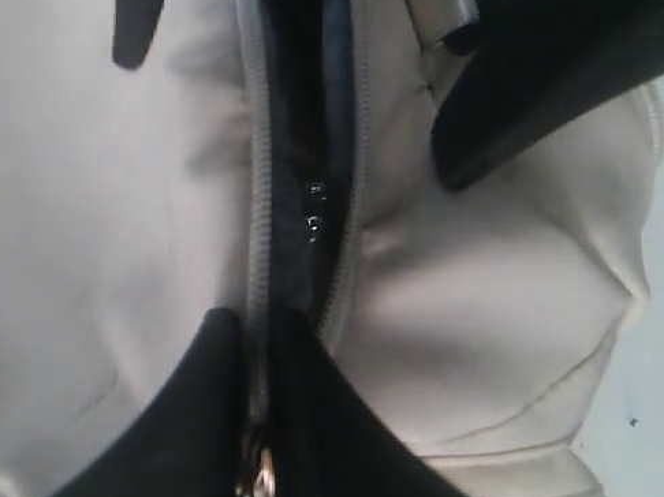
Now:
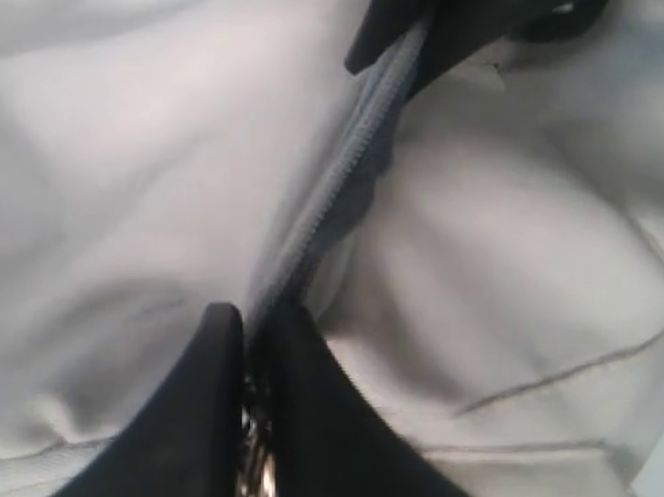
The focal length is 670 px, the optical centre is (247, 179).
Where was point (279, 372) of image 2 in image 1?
on the gripper
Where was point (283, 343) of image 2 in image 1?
on the gripper
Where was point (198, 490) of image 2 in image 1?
on the gripper
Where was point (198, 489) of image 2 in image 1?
on the gripper
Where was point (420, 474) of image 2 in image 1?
on the gripper
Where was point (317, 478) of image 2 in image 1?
on the gripper
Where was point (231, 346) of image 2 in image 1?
on the gripper
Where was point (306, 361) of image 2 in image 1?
on the gripper
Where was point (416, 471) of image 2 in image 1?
on the gripper
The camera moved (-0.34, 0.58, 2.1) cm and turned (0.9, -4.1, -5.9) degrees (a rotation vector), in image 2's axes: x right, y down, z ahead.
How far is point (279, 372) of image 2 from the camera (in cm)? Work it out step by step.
In image 1: it moves with the camera, so can't triangulate
Estimated depth ≈ 9.6 cm
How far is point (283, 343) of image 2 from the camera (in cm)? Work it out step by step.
In image 1: it moves with the camera, so can't triangulate
Estimated depth ≈ 10.1 cm
